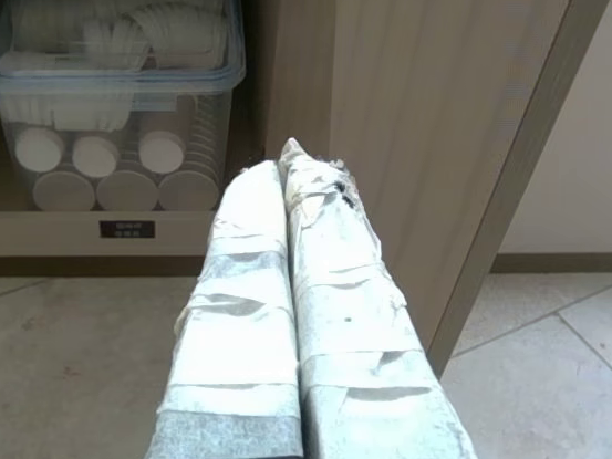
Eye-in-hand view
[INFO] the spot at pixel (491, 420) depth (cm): 91.0
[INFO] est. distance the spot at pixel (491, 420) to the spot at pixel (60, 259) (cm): 58.9
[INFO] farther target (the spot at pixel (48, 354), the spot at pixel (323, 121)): spot at pixel (48, 354)
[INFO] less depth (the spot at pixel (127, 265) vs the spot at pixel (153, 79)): spot at pixel (153, 79)
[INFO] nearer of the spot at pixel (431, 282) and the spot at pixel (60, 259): spot at pixel (431, 282)
